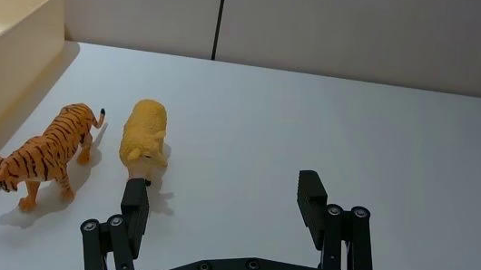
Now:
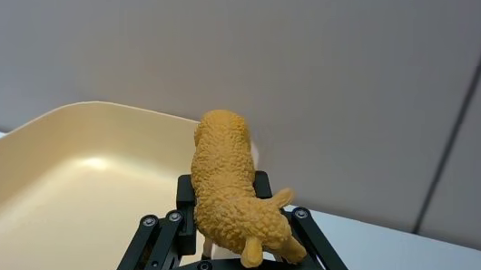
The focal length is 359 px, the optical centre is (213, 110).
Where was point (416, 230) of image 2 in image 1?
[213, 56]
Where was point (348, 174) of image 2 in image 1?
[153, 10]
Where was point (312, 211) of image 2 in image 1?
[129, 50]
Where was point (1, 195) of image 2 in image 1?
out of view
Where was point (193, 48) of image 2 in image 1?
out of view
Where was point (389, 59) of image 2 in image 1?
out of view
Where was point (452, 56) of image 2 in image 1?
out of view
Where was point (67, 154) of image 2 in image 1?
out of view
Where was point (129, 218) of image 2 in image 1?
out of view
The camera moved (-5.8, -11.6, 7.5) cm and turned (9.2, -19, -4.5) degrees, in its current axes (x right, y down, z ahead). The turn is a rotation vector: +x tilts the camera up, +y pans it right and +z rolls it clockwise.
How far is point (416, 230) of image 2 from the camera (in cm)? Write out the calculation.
Match in image 1: (213, 56)
Lens distortion: small
Without the rotation = (213, 56) rotated by (-9.2, 19, 4.5) degrees = (338, 118)
Disparity in y = 118 - 230 = -112 px
Pixels from centre = 118 - 110 = 8 px
Depth = (focal length × move down - pixels from centre × move ahead) / disparity = (359 × (-11.6) - 8 × 7.5) / (-112) = (-4164.4 - 60) / (-112) = -4224.4 / (-112) = 37.7 cm
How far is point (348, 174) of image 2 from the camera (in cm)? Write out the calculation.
Match in image 1: (153, 10)
Lens distortion: small
Without the rotation = (153, 10) rotated by (-9.2, 19, 4.5) degrees = (279, 71)
Disparity in y = 71 - 174 = -103 px
Pixels from centre = 71 - 110 = -39 px
Depth = (focal length × move down - pixels from centre × move ahead) / disparity = (359 × (-11.6) - (-39) × 7.5) / (-103) = (-4164.4 - (-292.5)) / (-103) = -3871.9 / (-103) = 37.6 cm
